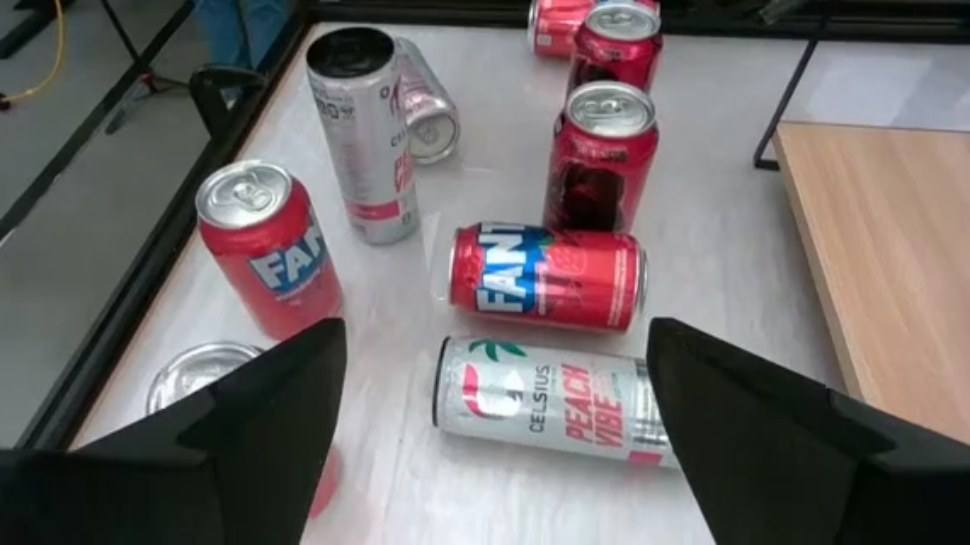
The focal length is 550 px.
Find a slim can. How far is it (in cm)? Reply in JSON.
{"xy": [567, 401], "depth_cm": 29.5}
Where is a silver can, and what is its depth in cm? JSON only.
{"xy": [353, 53], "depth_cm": 33.4}
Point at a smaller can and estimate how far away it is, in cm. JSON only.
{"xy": [533, 275], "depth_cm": 34.0}
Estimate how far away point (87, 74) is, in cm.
214.2
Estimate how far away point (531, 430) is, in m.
0.299
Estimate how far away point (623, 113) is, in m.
0.336
